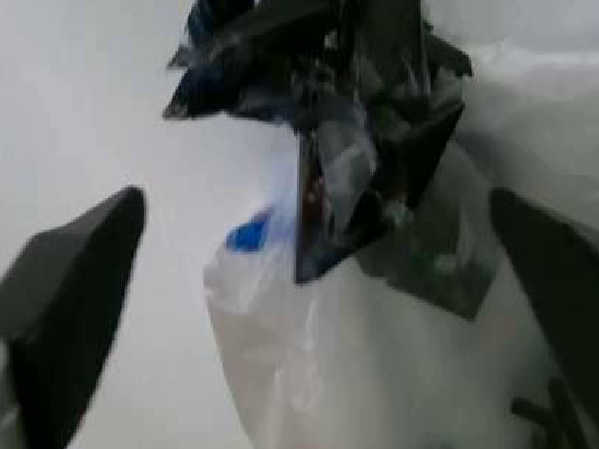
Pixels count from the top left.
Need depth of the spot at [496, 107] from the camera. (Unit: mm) 159 mm
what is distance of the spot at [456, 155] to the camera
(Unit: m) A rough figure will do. 0.16 m
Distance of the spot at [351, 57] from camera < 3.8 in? no
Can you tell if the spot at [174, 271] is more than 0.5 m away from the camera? no
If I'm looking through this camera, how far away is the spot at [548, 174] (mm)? 159 mm
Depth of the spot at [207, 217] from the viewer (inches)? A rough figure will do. 10 in
